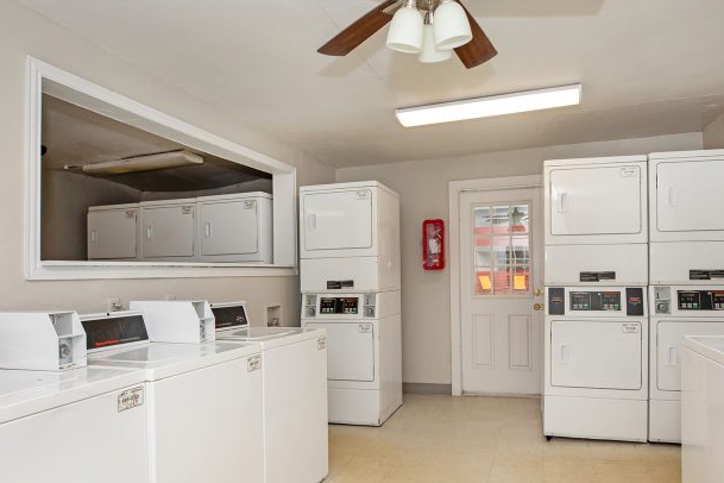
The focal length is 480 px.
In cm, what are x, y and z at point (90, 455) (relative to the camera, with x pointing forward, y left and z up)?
(151, 82, -65)

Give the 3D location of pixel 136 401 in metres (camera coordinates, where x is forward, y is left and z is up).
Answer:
(1.69, 0.77, -0.55)

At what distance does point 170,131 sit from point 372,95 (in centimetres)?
131

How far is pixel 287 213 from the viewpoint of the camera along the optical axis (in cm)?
445

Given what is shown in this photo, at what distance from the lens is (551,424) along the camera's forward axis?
11.2ft

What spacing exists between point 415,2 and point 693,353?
1.78 m

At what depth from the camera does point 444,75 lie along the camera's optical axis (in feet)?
9.80

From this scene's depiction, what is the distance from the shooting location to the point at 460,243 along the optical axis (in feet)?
16.2

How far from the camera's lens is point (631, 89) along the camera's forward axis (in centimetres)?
318

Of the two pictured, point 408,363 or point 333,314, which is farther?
point 408,363

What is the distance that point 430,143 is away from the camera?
450 centimetres

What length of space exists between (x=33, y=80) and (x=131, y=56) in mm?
574

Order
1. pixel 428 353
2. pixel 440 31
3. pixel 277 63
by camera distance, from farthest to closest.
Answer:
pixel 428 353, pixel 277 63, pixel 440 31

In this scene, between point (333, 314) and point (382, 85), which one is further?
point (333, 314)

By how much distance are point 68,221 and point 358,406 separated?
3958 mm

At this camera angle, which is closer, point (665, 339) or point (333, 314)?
point (665, 339)

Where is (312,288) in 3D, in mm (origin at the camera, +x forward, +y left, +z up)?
(4265, 425, -418)

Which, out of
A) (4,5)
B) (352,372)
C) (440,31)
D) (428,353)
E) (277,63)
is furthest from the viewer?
(428,353)

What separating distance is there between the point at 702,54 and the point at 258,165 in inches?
125

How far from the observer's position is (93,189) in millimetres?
6024

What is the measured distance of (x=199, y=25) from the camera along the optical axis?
96.8 inches

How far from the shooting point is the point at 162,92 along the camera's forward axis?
3.07 m

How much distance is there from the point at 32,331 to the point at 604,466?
3.15m
